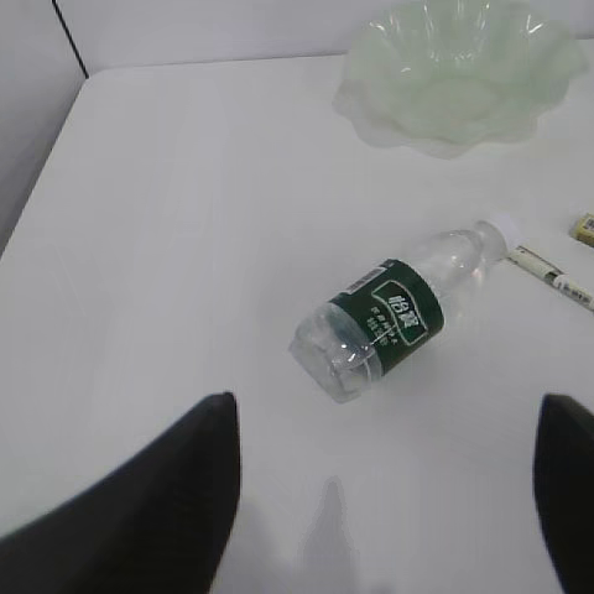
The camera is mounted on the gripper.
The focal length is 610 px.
Query: Suppose a pointer is wrongly resting on the yellow eraser at 592,229 instead of the bottle at 386,316. To fix it, should it slide left or right in the picture?
Result: left
Query: If a tool must reach the yellow eraser at 592,229 from the side facing the bottle at 386,316, is that left or right, from the camera's view?
Result: left
